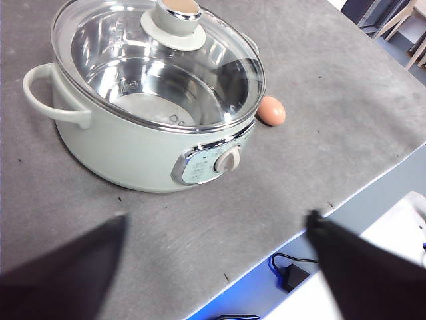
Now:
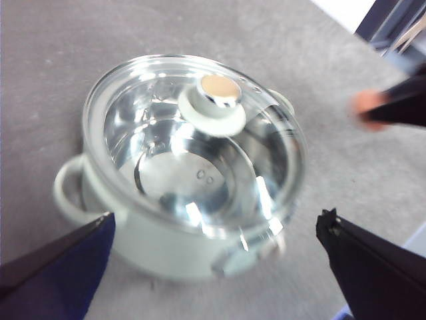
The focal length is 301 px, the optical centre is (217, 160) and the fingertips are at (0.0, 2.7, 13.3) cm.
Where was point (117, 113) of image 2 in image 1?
[87, 41]
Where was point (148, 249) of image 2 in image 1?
[112, 154]
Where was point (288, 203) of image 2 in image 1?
[246, 114]
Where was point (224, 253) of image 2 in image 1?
[181, 156]
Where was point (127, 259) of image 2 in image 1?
[95, 171]
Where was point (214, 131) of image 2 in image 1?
[177, 46]
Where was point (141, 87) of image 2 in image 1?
[110, 19]
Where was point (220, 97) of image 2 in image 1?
[181, 12]
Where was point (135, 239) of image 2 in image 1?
[99, 144]
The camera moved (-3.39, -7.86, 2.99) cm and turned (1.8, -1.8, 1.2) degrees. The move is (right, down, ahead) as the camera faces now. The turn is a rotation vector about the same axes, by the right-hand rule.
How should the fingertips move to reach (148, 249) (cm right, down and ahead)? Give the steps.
In image 1: (112, 154)
Lens distortion: small
With the camera's turn undone = (112, 154) rotated by (-1.8, 1.8, -1.2) degrees = (122, 166)
Parallax in y = 166 - 249 = -83 px
Pixels from centre = 166 - 160 = 6 px
Depth = (focal length · move down - pixels from centre · move ahead) / parallax = (301 · (-7.86) - 6 · 2.99) / (-83) = (-2365.86 - 17.94) / (-83) = -2383.8 / (-83) = 28.7 cm
Right of the camera = (x - centre x) · depth / focal length = (148 - 217) · 28.7 / 301 = -6.6 cm
Down from the camera = (y - centre y) · depth / focal length = (249 - 160) · 28.7 / 301 = 8.5 cm
Offset = (right, down, depth) - fingertips = (-6.6, 8.5, 28.7) - (0.0, 2.7, 13.3) = (-6.6, 5.8, 15.4) cm
Would the fingertips close on that exact spot? no
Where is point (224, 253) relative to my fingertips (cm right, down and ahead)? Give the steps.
In image 1: (181, 156)
Lens distortion: small
With the camera's turn undone = (181, 156) rotated by (-1.8, 1.8, -1.2) degrees = (191, 166)
Parallax in y = 166 - 253 = -87 px
Pixels from centre = 166 - 160 = 6 px
Depth = (focal length · move down - pixels from centre · move ahead) / parallax = (301 · (-7.86) - 6 · 2.99) / (-87) = (-2365.86 - 17.94) / (-87) = -2383.8 / (-87) = 27.4 cm
Right of the camera = (x - centre x) · depth / focal length = (224 - 217) · 27.4 / 301 = 0.6 cm
Down from the camera = (y - centre y) · depth / focal length = (253 - 160) · 27.4 / 301 = 8.5 cm
Offset = (right, down, depth) - fingertips = (0.6, 8.5, 27.4) - (0.0, 2.7, 13.3) = (0.6, 5.8, 14.1) cm
Would the fingertips close on that exact spot? no
